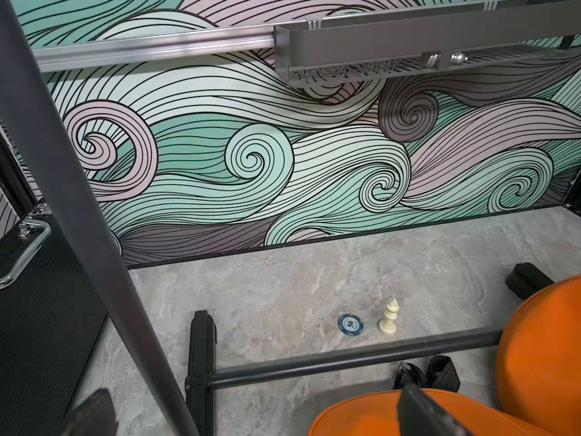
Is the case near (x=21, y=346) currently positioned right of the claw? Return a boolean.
False
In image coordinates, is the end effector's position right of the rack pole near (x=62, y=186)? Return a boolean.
True
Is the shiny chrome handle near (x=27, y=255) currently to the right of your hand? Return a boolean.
False
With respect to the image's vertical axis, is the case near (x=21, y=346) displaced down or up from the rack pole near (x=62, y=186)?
Down.
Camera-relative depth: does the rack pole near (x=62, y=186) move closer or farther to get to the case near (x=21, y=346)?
Farther.
